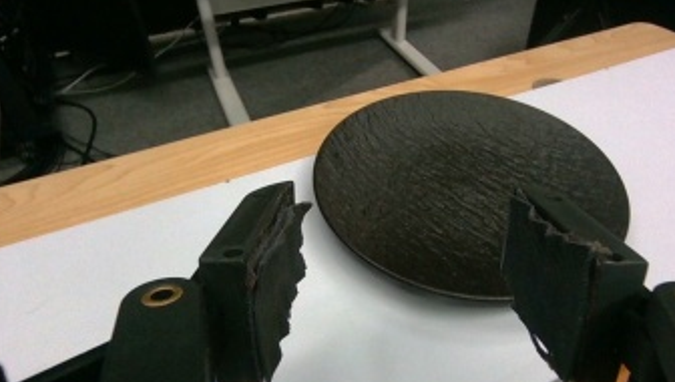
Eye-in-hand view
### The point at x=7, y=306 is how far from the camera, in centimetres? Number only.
25.9

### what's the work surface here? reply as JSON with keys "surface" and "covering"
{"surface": "light wood table", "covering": "white sheet"}

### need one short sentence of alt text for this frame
A robot gripper's open jaws in front of a dark, textured round plate on a table.

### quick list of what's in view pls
dark round plate, gripper jaws, table, white sheet, cables, metal legs

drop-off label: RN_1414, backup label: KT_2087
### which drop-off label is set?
RN_1414

